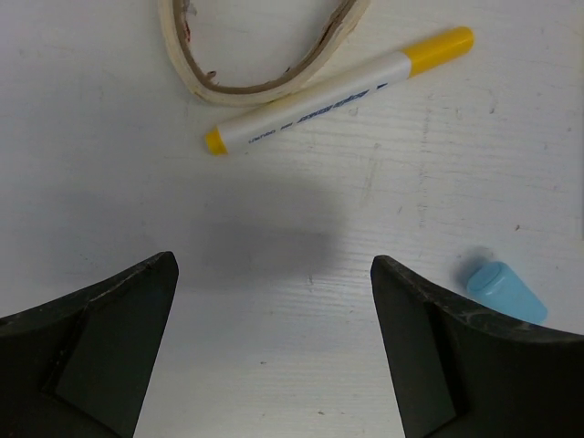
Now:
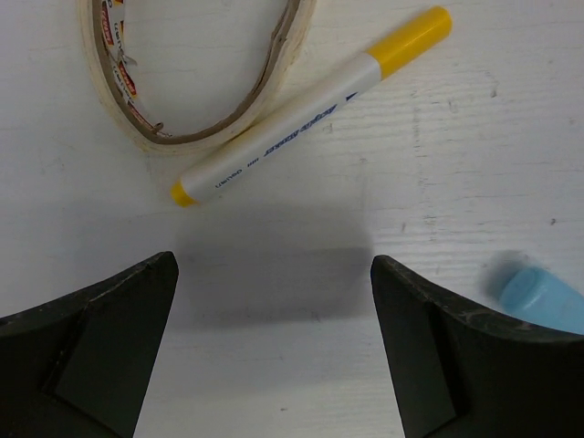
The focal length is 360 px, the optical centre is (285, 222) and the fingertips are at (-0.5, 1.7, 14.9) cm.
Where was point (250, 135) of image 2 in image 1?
[289, 101]
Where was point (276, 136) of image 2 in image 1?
[313, 106]
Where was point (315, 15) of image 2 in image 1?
[369, 7]
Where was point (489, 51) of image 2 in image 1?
[495, 74]
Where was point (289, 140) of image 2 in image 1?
[322, 113]
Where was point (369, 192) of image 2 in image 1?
[377, 175]
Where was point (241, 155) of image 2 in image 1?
[278, 117]
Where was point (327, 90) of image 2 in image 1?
[363, 76]
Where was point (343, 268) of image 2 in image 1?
[340, 239]
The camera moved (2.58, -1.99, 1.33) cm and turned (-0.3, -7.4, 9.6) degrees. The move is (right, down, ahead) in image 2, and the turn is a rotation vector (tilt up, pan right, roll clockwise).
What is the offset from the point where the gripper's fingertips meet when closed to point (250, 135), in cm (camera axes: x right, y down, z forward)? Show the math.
In image 1: (289, 101)
Lens distortion: small
Without the rotation = (289, 101) rotated by (0.3, 7.4, -9.6) degrees = (315, 95)
Shift in x = 315 - 250 = 65 px
Pixels from centre = 315 - 285 = 30 px
Depth = (focal length * move right - pixels from centre * move ahead) / shift = (360 * 2.58 - 30 * 1.33) / 65 = (928.8 - 39.9) / 65 = 888.9 / 65 = 13.7 cm
Right of the camera = (x - centre x) * depth / focal length = (250 - 285) * 13.7 / 360 = -1.3 cm
Down from the camera = (y - centre y) * depth / focal length = (135 - 222) * 13.7 / 360 = -3.3 cm
From the fingertips = (right, down, depth) - fingertips = (-1.3, -3.3, 13.7) - (-0.5, 1.7, 14.9) = (-0.8, -5.0, -1.2) cm
Would the fingertips close on that exact spot? no
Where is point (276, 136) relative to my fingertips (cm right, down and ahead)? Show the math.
In image 1: (313, 106)
Lens distortion: small
Without the rotation = (313, 106) rotated by (0.3, 7.4, -9.6) degrees = (340, 95)
Shift in x = 340 - 276 = 64 px
Pixels from centre = 340 - 285 = 55 px
Depth = (focal length * move right - pixels from centre * move ahead) / shift = (360 * 2.58 - 55 * 1.33) / 64 = (928.8 - 73.15) / 64 = 855.65 / 64 = 13.4 cm
Right of the camera = (x - centre x) * depth / focal length = (276 - 285) * 13.4 / 360 = -0.3 cm
Down from the camera = (y - centre y) * depth / focal length = (136 - 222) * 13.4 / 360 = -3.2 cm
From the fingertips = (right, down, depth) - fingertips = (-0.3, -3.2, 13.4) - (-0.5, 1.7, 14.9) = (0.2, -4.9, -1.5) cm
Would the fingertips close on that exact spot? no
